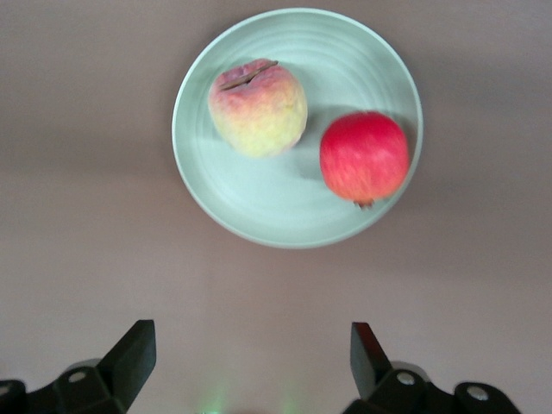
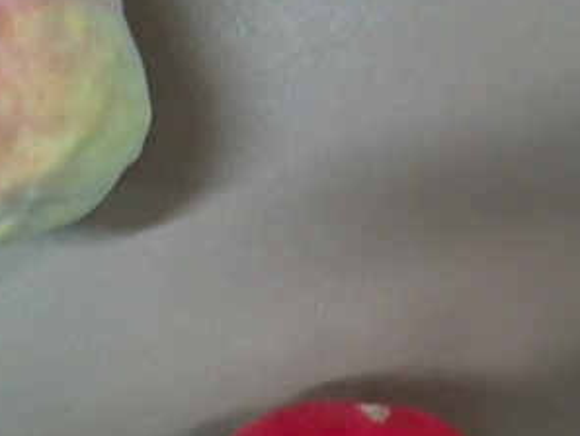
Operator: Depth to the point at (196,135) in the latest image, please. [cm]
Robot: 19.0 centimetres
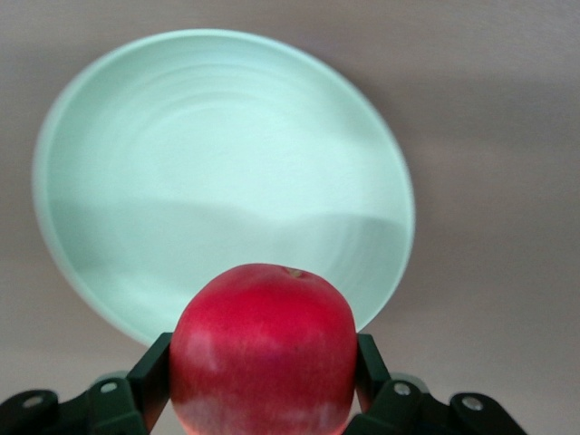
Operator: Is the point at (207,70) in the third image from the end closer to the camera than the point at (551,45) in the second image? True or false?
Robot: False
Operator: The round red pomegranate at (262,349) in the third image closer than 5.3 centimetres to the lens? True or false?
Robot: False
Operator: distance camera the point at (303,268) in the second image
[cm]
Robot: 19.0 centimetres
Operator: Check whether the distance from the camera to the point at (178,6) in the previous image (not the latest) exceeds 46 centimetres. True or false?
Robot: False
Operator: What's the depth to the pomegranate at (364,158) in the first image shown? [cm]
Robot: 25.7 centimetres
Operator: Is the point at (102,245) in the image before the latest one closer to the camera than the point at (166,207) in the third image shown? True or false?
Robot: True
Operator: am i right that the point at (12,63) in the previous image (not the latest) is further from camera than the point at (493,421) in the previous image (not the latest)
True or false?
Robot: False
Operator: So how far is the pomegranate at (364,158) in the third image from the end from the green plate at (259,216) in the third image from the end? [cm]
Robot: 14.3 centimetres
